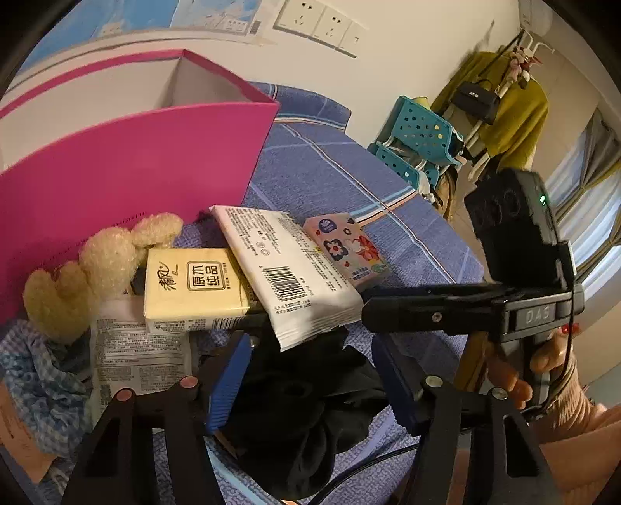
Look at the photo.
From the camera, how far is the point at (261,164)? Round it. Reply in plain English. About 26 centimetres.
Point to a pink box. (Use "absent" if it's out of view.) (128,167)
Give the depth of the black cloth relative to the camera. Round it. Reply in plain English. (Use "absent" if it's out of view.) It's about 10 centimetres away.
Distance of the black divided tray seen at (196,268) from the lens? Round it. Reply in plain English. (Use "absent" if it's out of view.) absent
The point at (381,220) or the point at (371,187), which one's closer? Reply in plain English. The point at (381,220).
